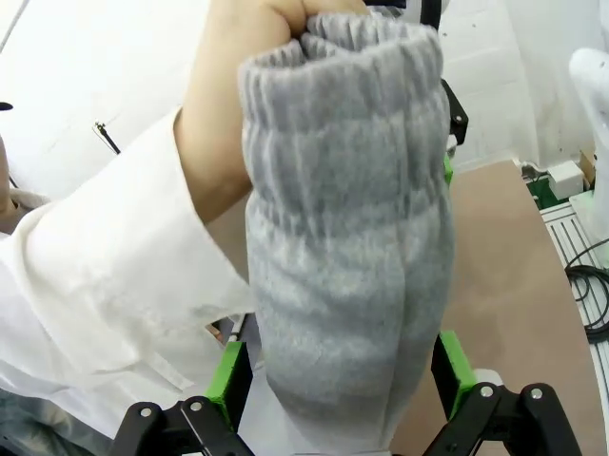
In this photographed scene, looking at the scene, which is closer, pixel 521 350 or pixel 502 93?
pixel 521 350

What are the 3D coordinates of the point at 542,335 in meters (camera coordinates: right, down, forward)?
(0.352, 0.152, 0.401)

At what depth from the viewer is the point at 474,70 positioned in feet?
4.621

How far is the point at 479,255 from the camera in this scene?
56.5cm

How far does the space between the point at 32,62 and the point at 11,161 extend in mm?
1135

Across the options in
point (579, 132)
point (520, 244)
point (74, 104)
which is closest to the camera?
point (520, 244)

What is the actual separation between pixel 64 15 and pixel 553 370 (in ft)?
8.423

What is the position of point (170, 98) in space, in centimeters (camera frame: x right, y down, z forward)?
(-75.2, -76.6, 176.3)

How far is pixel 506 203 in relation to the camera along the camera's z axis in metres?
0.618

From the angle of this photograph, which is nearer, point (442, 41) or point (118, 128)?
point (442, 41)

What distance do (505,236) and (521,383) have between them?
29.0cm

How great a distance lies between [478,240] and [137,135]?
6.711 ft

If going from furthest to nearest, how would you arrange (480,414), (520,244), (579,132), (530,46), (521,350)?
1. (579,132)
2. (530,46)
3. (520,244)
4. (521,350)
5. (480,414)

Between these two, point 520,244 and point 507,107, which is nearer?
point 520,244

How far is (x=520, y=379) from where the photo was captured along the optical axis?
0.378m

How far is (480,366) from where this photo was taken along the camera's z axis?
427 mm

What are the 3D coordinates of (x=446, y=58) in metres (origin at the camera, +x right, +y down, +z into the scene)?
(0.696, -0.842, 1.414)

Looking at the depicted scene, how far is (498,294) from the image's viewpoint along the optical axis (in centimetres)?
49.4

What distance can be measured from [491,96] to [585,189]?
66.6 cm

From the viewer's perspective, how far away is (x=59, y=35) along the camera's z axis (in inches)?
59.03

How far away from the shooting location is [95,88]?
175.7 centimetres

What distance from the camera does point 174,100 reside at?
5.802 ft

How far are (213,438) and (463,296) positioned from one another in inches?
20.96
